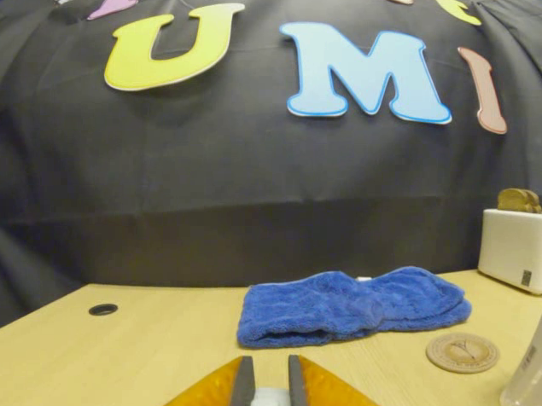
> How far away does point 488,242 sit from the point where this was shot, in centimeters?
The camera is 50.2 cm from point 488,242.
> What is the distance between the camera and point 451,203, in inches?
I'd say 22.0 in.
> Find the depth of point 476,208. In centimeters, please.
56.7 cm from the camera.
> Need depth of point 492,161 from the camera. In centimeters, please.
Close to 57.1 cm.
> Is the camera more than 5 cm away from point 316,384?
yes
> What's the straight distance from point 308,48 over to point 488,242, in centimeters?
About 67.8 cm, straight-line.
